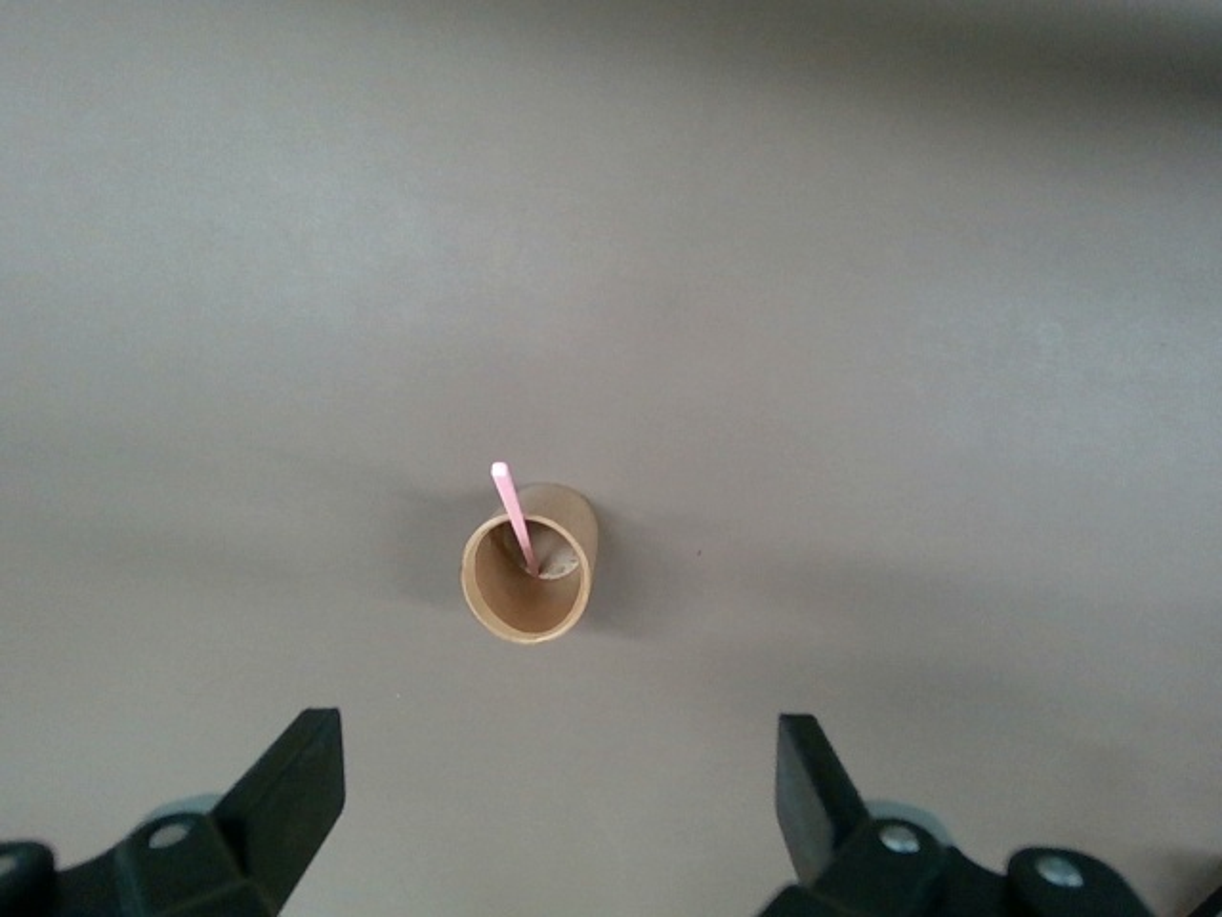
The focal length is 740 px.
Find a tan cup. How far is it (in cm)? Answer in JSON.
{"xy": [520, 606], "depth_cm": 49.5}
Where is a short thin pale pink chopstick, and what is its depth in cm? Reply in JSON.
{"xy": [503, 478], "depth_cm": 36.5}
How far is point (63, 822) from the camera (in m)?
0.613
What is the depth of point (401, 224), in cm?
53.9
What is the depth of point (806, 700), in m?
0.581
